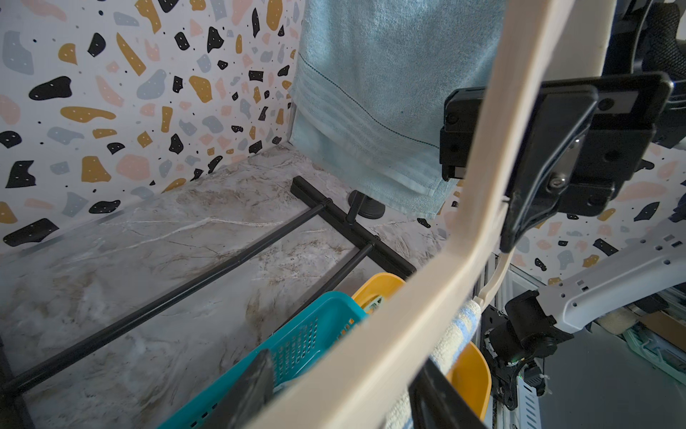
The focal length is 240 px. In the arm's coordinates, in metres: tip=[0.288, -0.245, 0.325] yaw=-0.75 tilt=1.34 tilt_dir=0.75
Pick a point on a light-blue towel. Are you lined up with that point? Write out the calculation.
Light-blue towel: pixel (387, 55)
Going straight down, the gripper lands: below the picture
Offset right in the picture ≈ 0.047 m
Offset up in the picture ≈ 0.321 m
Picture right, in the arm's axes = (cos(yaw), sin(yaw)) = (cos(-0.75), sin(-0.75)) = (0.732, -0.682)
Picture up, in the arm's axes = (-sin(yaw), cos(yaw)) = (0.682, 0.732)
Move = offset right × picture right + offset up × picture up = 0.047 × (0.732, -0.682) + 0.321 × (0.682, 0.732) = (0.253, 0.203) m
New position = tip + move = (0.288, -0.245) + (0.253, 0.203) = (0.541, -0.042) m
Distance to move = √(0.253² + 0.203²) = 0.324 m
Lined up (within 0.02 m)? 0.324 ≥ 0.02, so no
